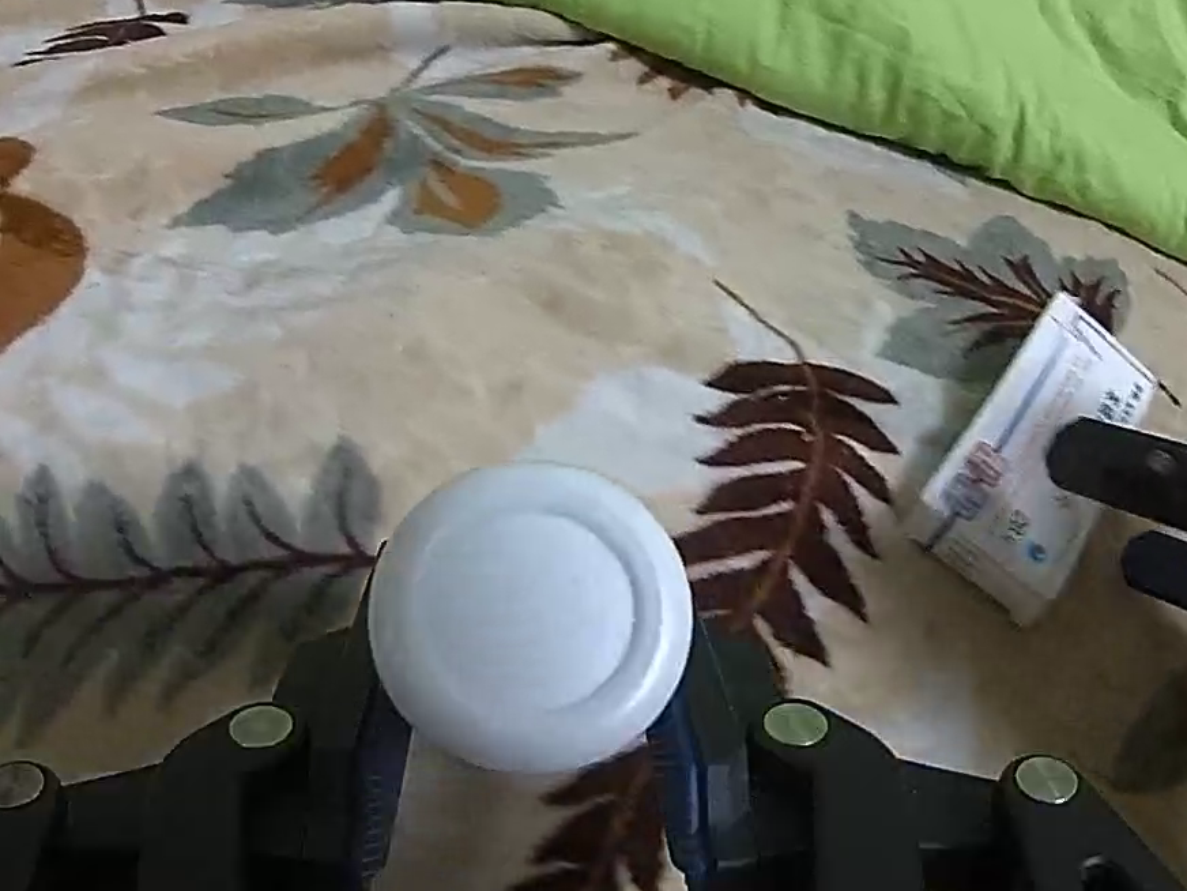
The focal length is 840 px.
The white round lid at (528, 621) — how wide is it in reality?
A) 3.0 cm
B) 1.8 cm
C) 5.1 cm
A)
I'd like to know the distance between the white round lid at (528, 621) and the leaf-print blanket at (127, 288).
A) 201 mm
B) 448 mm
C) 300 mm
A)
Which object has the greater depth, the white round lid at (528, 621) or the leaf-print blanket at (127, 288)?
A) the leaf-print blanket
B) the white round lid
A)
